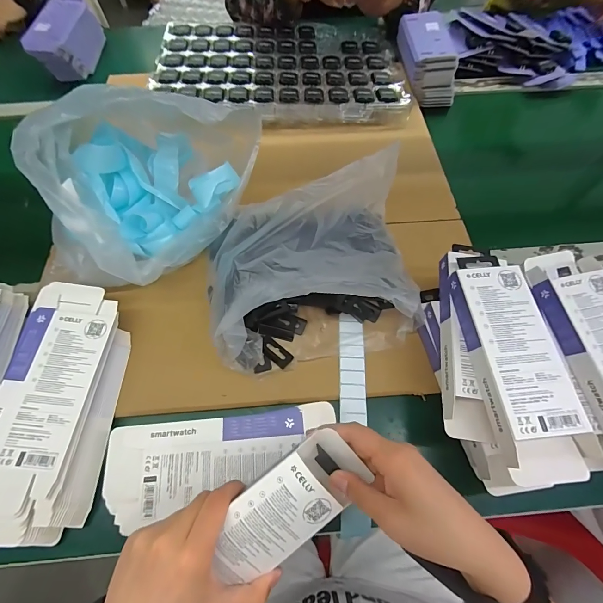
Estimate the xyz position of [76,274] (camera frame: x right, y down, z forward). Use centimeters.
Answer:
(-28.6, -3.4, 40.3)

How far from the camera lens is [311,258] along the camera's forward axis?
1.192 feet

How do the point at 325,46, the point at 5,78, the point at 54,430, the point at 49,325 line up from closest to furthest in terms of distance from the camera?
the point at 54,430 → the point at 49,325 → the point at 325,46 → the point at 5,78

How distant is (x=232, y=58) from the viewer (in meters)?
0.657

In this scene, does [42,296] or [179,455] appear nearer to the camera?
[179,455]

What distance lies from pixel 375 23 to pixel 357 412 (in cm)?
88.6

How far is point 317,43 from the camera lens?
0.701m

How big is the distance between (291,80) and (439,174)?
0.344m

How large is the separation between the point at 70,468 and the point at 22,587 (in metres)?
1.040

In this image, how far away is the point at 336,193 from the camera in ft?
1.238

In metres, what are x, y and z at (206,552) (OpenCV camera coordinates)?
(-0.068, 0.179, 0.226)

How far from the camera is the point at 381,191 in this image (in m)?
0.446

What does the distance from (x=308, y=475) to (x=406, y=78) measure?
72.6 centimetres

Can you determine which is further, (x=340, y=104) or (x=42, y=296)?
(x=340, y=104)

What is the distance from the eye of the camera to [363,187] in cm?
41.1

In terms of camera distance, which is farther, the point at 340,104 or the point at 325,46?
the point at 325,46

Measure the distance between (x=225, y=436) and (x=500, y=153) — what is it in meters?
1.333

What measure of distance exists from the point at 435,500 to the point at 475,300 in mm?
194

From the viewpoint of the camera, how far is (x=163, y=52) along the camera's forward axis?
660 mm

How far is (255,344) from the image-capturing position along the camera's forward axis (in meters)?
0.376

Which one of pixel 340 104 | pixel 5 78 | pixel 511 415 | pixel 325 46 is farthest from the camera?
pixel 5 78

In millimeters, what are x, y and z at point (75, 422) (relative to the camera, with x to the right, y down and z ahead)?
(-240, 129, 337)

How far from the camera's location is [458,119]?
3.982 feet
